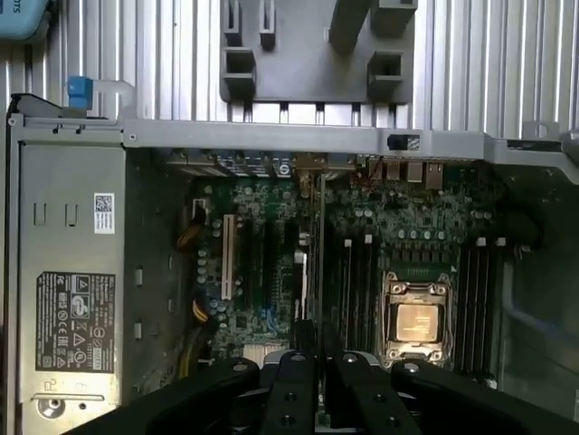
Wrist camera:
In this image, the depth of the ram at 347,285 is roughly 0.370 m.
In this photo, of the CPU socket at 416,319 and pixel 561,195, the one closer to the camera is pixel 561,195.
The camera sees pixel 545,124 at a depth of 0.234 m.
The depth gap between pixel 185,122 and the farther pixel 168,34 is 0.164 m.
In this image, the depth of pixel 115,325 is roughly 0.226 m.
The actual distance between the ram at 347,285 and pixel 561,195 is close to 0.203 m.
Looking through the camera, pixel 298,304 is about 0.303 m away.
The picture puts pixel 207,34 at a depth of 0.382 m.
